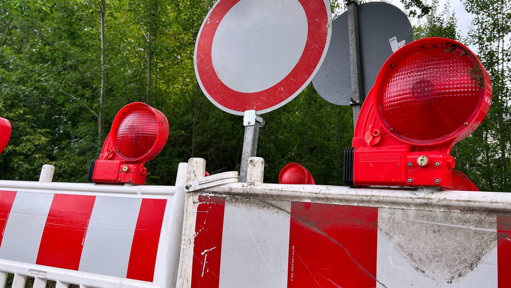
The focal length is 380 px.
The span of the red warning lamp at <418, 116> from edge to edge is 16.2 cm.
Side to side, the width of the red lamp lens at <430, 91> is about 18.6 cm.
The object referred to as the red warning lamp at <418, 116> is roughly 28.0 cm long.
